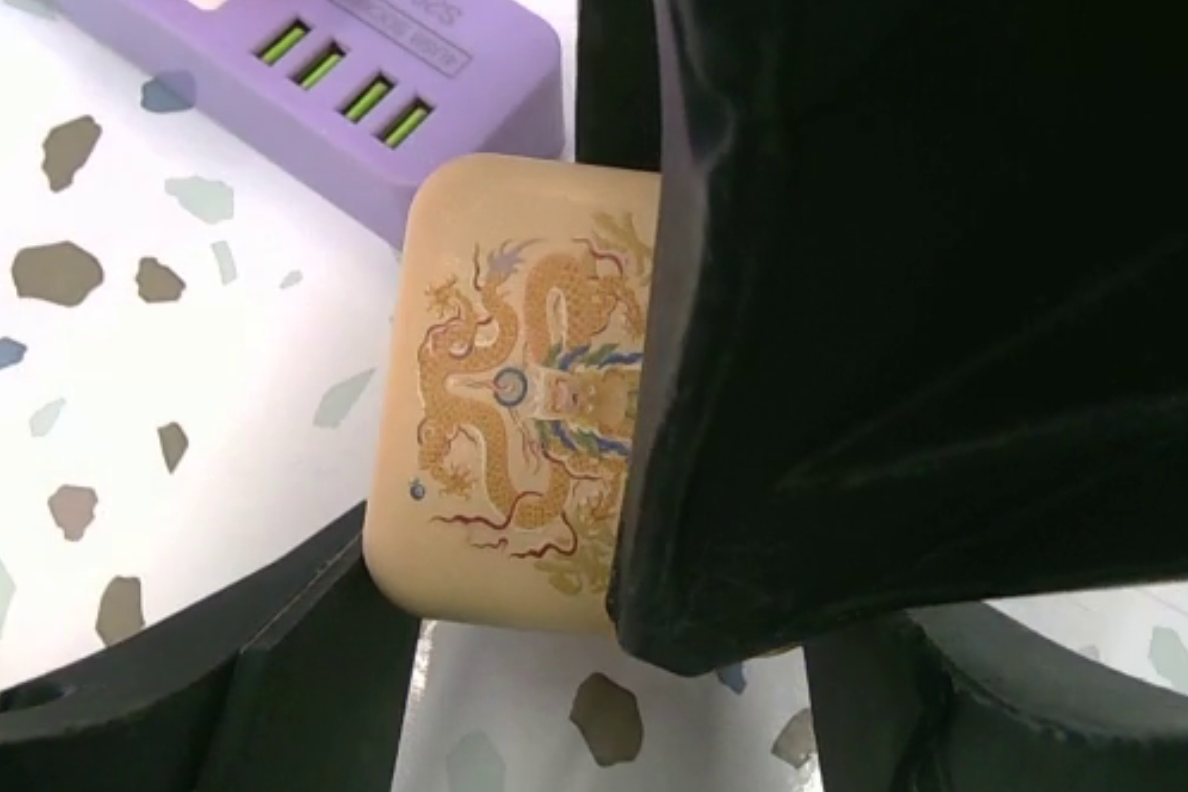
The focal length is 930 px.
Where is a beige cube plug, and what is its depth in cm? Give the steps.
Pixel: (528, 254)
Edges: (482, 623), (537, 162)
Size in the image = sqrt((537 - 482)^2 + (623 - 162)^2) = 464 px
Physical size: about 5.4 cm
Depth = focal length * physical size / size in the image = 930 * 5.4 / 464 = 10.8 cm
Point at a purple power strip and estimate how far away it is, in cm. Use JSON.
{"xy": [368, 63], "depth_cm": 18.2}
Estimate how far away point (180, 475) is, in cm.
17.8
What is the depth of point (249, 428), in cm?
18.3
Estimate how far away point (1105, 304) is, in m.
0.060
